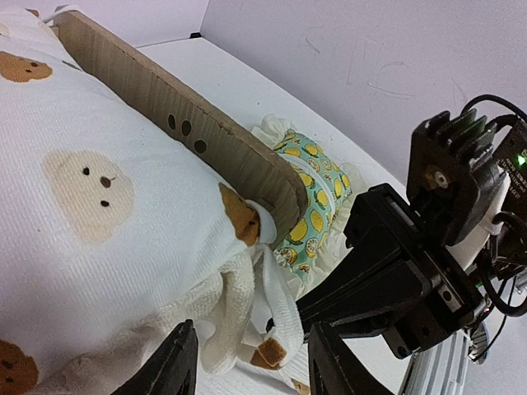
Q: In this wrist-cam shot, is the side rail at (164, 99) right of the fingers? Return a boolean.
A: False
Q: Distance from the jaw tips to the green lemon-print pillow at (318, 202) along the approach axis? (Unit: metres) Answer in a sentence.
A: In the pointing direction, the distance still to close between the jaws and the green lemon-print pillow at (318, 202) is 0.208 m.
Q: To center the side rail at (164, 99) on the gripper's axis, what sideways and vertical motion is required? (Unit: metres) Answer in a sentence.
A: To center the side rail at (164, 99) on the tool axis, the gripper moves 0.070 m left and 0.068 m up.
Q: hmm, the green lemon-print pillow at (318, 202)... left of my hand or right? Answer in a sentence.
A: Relative to my fingers, the green lemon-print pillow at (318, 202) is on my right.
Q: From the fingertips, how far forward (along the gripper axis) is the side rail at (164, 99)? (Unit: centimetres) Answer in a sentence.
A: Only counting the approach direction, the side rail at (164, 99) is forward of the fingertip plane by 15.0 cm.
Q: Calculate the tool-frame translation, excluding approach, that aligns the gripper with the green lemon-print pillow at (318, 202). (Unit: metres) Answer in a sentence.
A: Aligning the claw with the green lemon-print pillow at (318, 202) in the end effector's frame takes 0.068 m right and 0.051 m down.
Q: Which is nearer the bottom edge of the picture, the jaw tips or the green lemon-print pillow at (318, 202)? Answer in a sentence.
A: The jaw tips are closer to the bottom edge than the green lemon-print pillow at (318, 202).
